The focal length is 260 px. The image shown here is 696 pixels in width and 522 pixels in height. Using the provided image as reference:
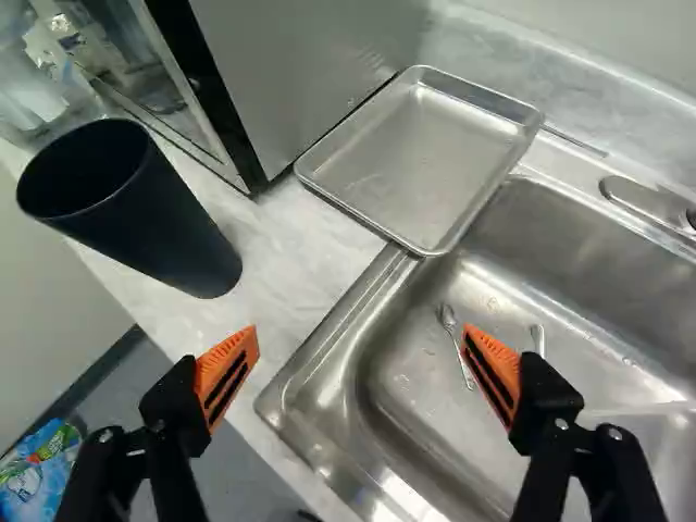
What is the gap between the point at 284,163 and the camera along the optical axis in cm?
33.1

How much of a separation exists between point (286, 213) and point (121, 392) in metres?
1.249

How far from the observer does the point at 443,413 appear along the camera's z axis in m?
0.431

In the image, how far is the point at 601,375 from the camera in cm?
43.7

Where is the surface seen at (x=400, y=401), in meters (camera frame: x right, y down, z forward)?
(0.073, 0.218, 0.433)

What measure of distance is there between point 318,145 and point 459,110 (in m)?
0.244

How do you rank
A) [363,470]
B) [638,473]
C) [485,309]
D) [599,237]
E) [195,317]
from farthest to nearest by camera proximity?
[485,309] → [599,237] → [195,317] → [363,470] → [638,473]

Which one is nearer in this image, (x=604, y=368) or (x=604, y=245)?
(x=604, y=245)

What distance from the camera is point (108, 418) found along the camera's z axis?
99.5 centimetres

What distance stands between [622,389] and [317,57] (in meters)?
0.675

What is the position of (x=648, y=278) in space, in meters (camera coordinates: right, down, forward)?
(0.404, 0.010, 0.347)

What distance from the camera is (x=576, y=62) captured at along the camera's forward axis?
1.113ft

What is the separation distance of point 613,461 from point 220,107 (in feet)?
1.100

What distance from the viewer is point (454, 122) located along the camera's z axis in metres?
0.408

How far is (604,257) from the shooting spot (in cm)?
36.8

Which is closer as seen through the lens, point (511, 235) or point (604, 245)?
point (604, 245)

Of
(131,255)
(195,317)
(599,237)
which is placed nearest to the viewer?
(131,255)

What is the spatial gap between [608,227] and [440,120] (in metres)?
0.284

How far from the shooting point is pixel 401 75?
1.392 feet

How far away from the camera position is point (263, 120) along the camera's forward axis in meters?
0.272

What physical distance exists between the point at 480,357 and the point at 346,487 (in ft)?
0.572

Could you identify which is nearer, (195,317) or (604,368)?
(195,317)

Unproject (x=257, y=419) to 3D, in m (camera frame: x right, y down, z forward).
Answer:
(-0.096, 0.141, 0.247)
